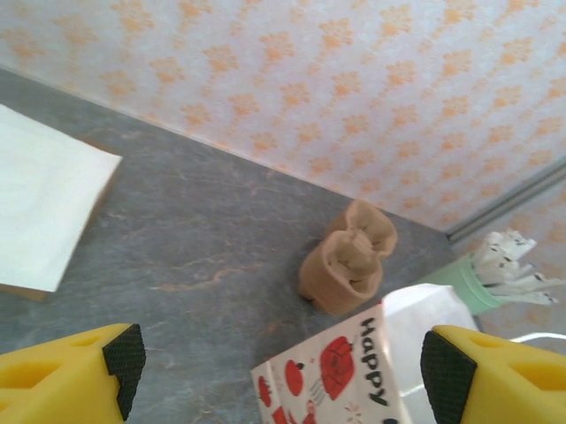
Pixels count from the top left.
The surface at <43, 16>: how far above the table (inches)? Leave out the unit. 4
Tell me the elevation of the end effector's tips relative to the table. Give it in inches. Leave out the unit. 15
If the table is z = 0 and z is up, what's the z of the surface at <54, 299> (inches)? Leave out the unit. 0
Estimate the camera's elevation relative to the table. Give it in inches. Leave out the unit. 18
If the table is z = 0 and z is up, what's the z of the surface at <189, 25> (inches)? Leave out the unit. 7
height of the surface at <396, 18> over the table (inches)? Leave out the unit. 14
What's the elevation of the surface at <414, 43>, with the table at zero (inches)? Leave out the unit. 13
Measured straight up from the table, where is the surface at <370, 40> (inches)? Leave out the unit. 12
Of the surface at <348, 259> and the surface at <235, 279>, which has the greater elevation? surface at <348, 259>
